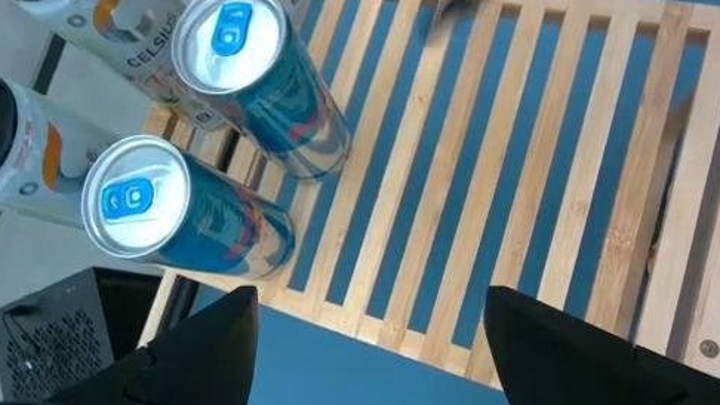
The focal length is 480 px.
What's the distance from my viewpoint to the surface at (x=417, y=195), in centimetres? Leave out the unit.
33.4

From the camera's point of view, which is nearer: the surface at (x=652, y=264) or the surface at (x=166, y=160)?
surface at (x=166, y=160)

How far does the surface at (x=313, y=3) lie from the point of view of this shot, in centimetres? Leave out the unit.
35.5

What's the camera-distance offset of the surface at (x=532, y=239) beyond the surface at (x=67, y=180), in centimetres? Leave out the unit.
9.8

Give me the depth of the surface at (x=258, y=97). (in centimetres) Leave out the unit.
20.0

